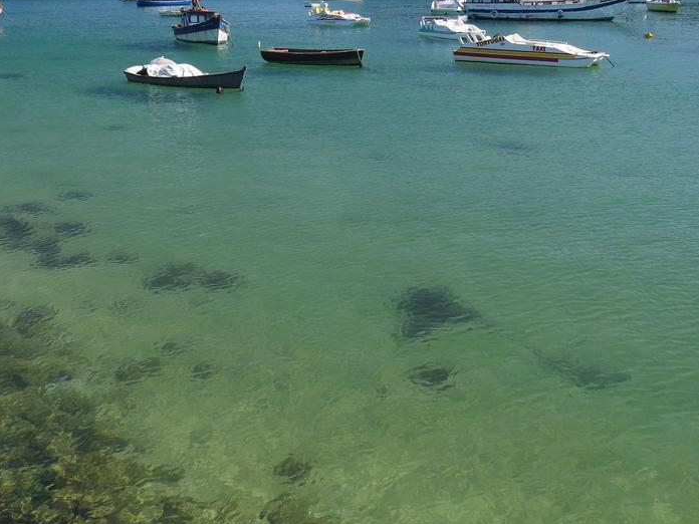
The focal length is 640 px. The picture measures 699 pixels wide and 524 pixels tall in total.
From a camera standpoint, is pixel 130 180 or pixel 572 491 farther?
pixel 130 180

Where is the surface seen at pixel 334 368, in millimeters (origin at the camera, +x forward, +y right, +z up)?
(11205, -265, -1799)

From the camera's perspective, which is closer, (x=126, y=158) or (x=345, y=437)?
(x=345, y=437)

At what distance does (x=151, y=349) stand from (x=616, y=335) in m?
8.42

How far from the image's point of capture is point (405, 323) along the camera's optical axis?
1256cm

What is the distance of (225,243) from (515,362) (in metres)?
7.88

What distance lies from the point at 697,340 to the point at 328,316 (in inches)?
264

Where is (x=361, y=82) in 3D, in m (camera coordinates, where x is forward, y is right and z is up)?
(40.51, 0.70, 11.53)

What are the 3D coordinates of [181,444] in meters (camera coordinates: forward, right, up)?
(9.32, -2.40, -2.56)

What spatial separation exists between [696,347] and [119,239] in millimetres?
12849

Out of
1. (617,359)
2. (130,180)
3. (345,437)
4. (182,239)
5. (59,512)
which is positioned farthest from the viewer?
(130,180)

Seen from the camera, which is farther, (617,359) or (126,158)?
(126,158)

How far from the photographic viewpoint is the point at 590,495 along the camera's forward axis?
341 inches

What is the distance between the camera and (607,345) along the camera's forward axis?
1180 centimetres

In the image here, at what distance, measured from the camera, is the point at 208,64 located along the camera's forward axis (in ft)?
158

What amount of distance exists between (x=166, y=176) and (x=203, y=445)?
13925 millimetres

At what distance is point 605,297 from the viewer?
1336 cm

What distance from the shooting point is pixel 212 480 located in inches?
343

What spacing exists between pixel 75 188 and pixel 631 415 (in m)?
16.8

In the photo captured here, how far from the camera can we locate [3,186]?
19881 millimetres

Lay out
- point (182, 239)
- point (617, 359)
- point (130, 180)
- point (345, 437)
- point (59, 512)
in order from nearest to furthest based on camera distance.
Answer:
point (59, 512), point (345, 437), point (617, 359), point (182, 239), point (130, 180)

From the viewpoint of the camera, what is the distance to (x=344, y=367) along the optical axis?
11233mm

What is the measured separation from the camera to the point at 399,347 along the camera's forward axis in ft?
38.7
